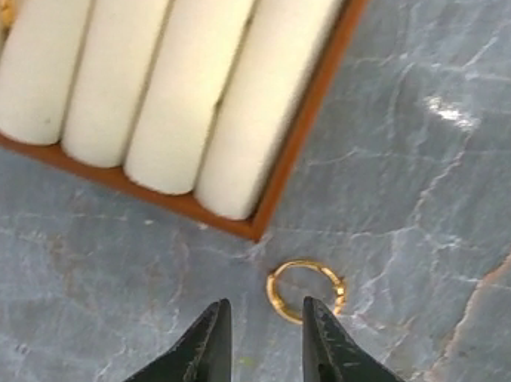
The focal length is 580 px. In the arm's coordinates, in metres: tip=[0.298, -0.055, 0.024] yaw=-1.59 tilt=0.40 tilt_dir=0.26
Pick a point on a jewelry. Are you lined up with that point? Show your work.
Jewelry: pixel (285, 311)
Where the gripper would land: (272, 282)
Error right in the image: about 0.003 m
Error up in the image: about -0.010 m
Image right, in the arm's axes = (cos(yaw), sin(yaw)) = (cos(-1.59), sin(-1.59)) = (-0.019, -1.000)
Image up, in the arm's axes = (-sin(yaw), cos(yaw)) = (1.000, -0.019)
Move = error right * image right + error up * image up = 0.003 * (-0.019, -1.000) + (-0.010) * (1.000, -0.019) = (-0.010, -0.003) m
Target = tip + move = (0.298, -0.055) + (-0.010, -0.003) = (0.288, -0.058) m
Length of the move = sqrt((-0.010)^2 + (-0.003)^2) = 0.010 m
Lined up (within 0.02 m)? 0.010 < 0.02, so yes
